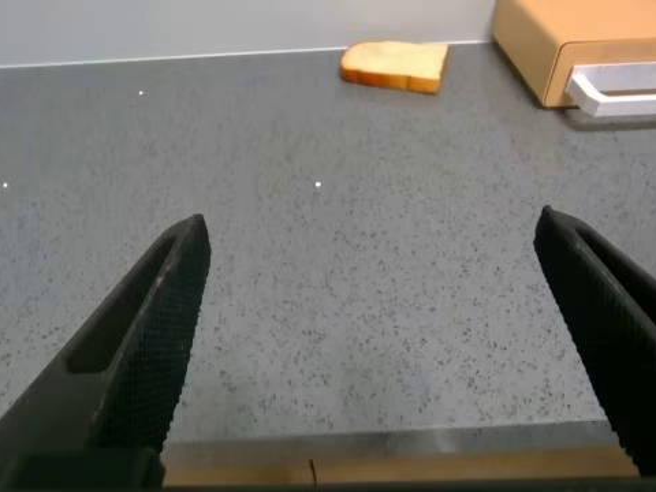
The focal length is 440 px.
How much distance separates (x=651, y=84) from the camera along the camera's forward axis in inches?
18.29

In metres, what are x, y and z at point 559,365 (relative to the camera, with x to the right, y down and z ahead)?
(0.150, 0.077, 0.281)

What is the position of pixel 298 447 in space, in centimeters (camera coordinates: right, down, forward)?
(-1.7, 12.0, 26.3)

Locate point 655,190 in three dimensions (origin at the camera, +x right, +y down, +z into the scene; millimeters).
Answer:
(299, -51, 393)

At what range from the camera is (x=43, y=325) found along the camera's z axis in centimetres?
32.4

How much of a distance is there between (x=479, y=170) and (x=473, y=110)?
0.390 feet

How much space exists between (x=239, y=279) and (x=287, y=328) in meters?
0.062

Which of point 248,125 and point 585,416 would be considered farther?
point 248,125

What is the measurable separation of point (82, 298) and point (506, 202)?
36.1cm

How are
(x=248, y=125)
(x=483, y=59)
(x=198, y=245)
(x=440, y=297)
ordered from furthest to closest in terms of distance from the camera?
(x=483, y=59), (x=248, y=125), (x=440, y=297), (x=198, y=245)

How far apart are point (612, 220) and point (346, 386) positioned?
0.272m

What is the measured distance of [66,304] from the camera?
1.107 ft

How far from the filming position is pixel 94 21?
0.616 meters

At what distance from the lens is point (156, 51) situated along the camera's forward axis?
2.117 feet

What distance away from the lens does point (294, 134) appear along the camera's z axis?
19.24 inches

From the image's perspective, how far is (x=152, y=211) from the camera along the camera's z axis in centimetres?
40.9

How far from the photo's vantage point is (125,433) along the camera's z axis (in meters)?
0.072

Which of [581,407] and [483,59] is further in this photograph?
[483,59]

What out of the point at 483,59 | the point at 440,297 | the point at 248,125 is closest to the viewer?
the point at 440,297

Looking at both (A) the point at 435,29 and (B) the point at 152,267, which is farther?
(A) the point at 435,29

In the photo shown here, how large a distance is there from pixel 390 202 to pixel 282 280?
0.415 ft

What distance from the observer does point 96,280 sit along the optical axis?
353 millimetres

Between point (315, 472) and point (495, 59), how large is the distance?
569mm
